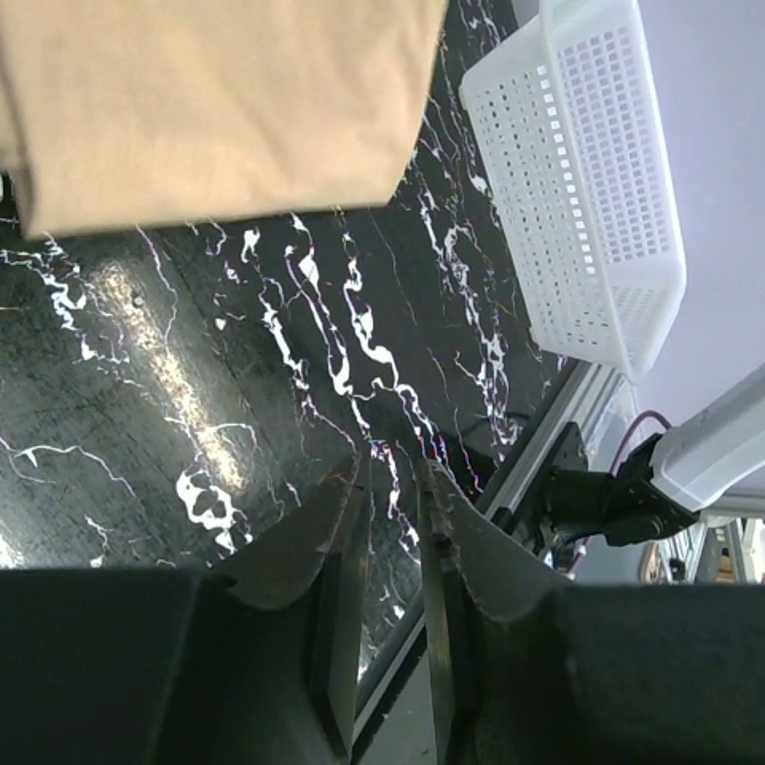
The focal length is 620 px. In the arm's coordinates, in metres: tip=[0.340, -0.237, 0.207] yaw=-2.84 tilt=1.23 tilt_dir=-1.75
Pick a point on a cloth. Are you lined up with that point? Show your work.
Cloth: at (149, 112)
Spot straight below the gripper: (40, 462)
Offset right in the picture ~ 0.017 m
Offset up in the picture ~ 0.157 m
Picture right, in the arm's axes = (cos(yaw), sin(yaw)) = (cos(-2.84), sin(-2.84)) = (-0.955, -0.297)
Picture up, in the arm's axes = (-sin(yaw), cos(yaw)) = (0.297, -0.955)
Move = offset right * picture right + offset up * picture up = 0.017 * (-0.955, -0.297) + 0.157 * (0.297, -0.955) = (0.030, -0.155) m
Target = tip + move = (0.340, -0.237) + (0.030, -0.155) = (0.370, -0.392) m
Distance to move = sqrt(0.030**2 + (-0.155)**2) = 0.158 m
Lined up (within 0.02 m)? 0.158 >= 0.02, so no
